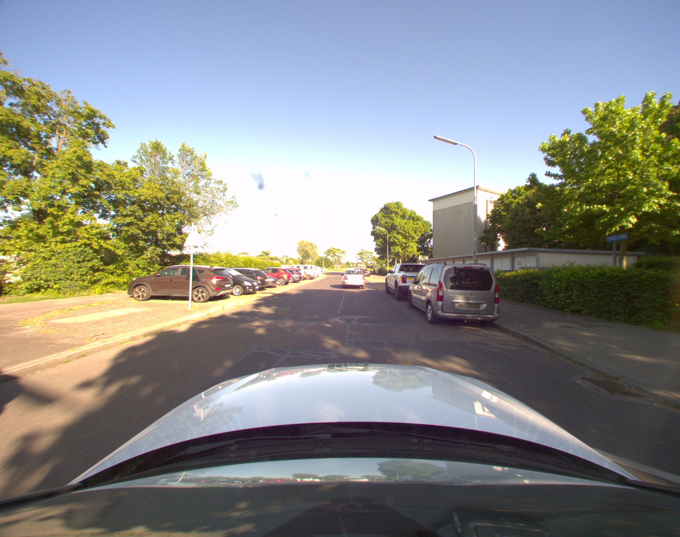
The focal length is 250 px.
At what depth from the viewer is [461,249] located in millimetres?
49974

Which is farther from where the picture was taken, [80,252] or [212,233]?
[212,233]

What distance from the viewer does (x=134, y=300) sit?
11.3 metres

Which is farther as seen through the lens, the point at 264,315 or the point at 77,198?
the point at 77,198

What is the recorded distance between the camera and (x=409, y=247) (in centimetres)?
4681

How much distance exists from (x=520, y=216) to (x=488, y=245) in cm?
1005

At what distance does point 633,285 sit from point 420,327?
5214mm

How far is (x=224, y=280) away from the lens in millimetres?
11948

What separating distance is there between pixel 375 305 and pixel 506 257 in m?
15.0

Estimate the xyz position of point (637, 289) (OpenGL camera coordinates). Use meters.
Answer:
(7.12, -0.53, -6.18)

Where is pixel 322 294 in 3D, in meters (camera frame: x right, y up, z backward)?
(-1.32, -1.61, -14.94)

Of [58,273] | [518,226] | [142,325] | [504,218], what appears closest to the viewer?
[142,325]

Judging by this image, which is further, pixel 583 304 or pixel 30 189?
pixel 30 189

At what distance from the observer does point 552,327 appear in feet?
20.8

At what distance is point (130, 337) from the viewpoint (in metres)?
5.68

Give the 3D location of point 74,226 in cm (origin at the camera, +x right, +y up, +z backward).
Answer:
(-1392, 206, -1312)

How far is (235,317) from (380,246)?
42.2m

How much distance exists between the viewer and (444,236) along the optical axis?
176 feet

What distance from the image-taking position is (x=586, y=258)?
52.8ft

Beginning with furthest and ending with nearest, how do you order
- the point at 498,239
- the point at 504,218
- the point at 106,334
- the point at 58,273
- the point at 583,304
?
1. the point at 498,239
2. the point at 504,218
3. the point at 58,273
4. the point at 583,304
5. the point at 106,334

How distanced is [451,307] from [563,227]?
777 centimetres

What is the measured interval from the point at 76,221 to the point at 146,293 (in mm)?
4646

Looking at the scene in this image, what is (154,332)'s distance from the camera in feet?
20.8
